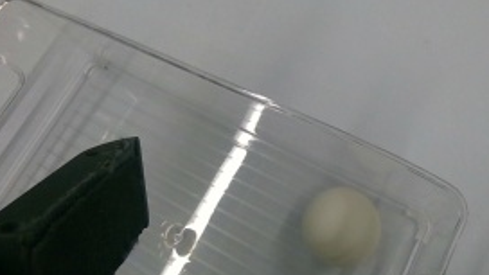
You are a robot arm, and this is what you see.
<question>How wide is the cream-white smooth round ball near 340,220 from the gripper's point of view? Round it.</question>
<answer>Something like 4 cm.</answer>
